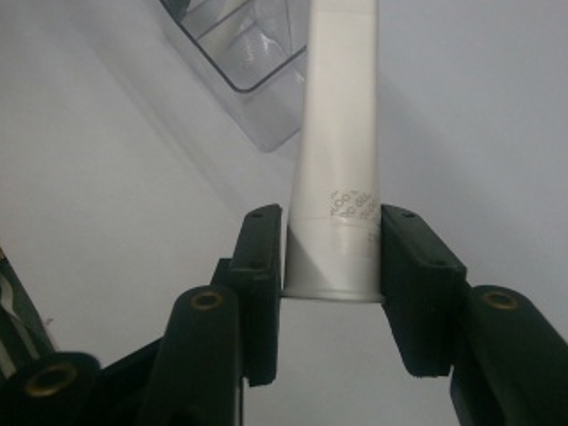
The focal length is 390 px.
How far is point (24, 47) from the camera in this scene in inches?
11.61

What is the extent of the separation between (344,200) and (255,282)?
0.079 ft

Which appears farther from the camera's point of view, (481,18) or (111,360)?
(481,18)

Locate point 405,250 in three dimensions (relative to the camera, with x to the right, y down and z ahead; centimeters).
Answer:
(2.4, 0.7, 7.7)

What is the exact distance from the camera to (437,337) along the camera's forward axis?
7.4 centimetres

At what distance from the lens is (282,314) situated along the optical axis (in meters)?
0.245

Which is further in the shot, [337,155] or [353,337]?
[353,337]

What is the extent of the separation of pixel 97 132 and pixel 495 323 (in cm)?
28.4

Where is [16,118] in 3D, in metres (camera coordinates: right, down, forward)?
(-0.197, -0.070, 0.285)

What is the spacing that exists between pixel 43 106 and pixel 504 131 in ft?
1.073

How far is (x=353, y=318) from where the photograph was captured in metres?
0.241

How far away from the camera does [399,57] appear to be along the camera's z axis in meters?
0.271

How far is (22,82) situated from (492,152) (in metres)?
0.341

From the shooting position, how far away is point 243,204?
26.0 cm

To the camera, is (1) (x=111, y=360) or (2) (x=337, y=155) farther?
(1) (x=111, y=360)

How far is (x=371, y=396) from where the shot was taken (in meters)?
0.231

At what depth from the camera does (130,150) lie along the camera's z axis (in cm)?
27.3

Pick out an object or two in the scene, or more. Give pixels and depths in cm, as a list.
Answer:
- white tube-like stick [340, 177]: 7.8 cm
